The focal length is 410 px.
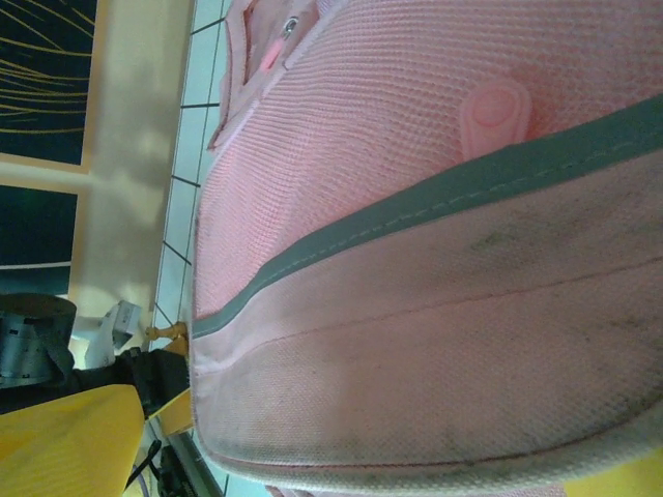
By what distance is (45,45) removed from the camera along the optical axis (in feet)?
1.761

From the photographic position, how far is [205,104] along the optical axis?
51.4 cm

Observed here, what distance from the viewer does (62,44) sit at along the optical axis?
547mm

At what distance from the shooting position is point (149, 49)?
60.4cm

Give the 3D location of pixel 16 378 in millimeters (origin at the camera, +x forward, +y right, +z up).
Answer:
(316, -246, -98)

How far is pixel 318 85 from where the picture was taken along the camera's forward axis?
0.140 metres

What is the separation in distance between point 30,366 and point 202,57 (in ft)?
1.347

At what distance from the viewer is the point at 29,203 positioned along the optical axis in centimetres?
57.2

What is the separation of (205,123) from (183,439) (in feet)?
1.316

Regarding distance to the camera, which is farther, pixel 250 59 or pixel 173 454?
pixel 173 454

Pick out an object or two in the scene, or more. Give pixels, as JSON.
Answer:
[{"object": "grey reflective strip", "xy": [435, 199]}]

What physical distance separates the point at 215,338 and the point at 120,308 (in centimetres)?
32.9

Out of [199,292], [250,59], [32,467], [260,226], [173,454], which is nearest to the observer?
[32,467]

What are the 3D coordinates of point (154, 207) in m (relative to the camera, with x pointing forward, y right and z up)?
(0.667, -0.289, 0.074)

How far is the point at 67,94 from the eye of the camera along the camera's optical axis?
0.564 m

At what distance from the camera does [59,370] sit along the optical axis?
13.25 inches

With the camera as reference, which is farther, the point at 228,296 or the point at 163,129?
the point at 163,129

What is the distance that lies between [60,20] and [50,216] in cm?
26.7
